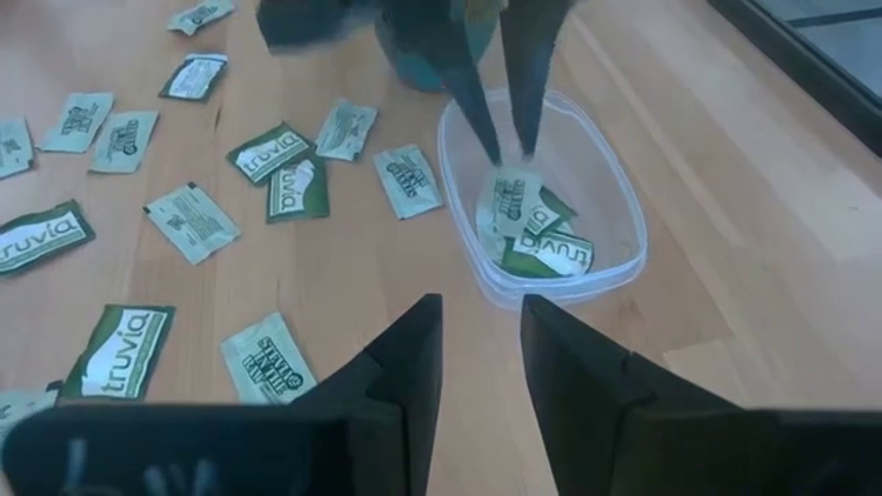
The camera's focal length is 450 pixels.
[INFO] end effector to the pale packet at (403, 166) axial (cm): 21.5
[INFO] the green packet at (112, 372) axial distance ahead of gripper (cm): 9.1
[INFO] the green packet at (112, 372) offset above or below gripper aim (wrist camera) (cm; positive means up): -8.3
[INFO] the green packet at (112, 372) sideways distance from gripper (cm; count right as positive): -17.8
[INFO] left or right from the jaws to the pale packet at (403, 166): left
